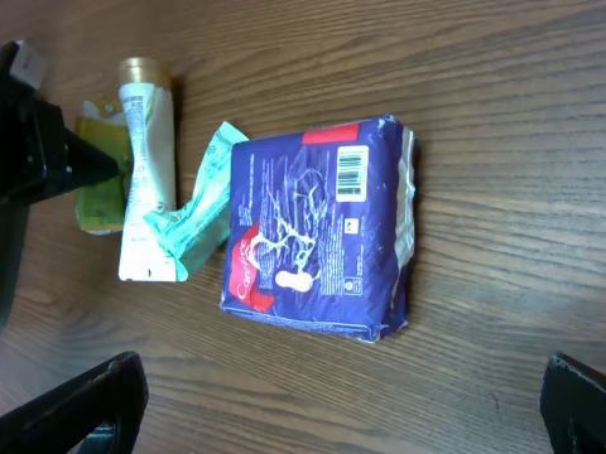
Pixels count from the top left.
Operator: Would a person facing the camera need to reach to their right to get the white tube?
Robot: yes
Operator: Should an alarm that triggers when the white tube is left of the gripper in the camera view stay silent?
Robot: no
Operator: Suppose a depth-based mist overlay is applied to the picture. Which of the purple pack or the white tube would be hidden less by the mist?
Robot: the purple pack
Operator: Of the white tube and the purple pack, is the purple pack the one that isn't nearer the camera?
Robot: no
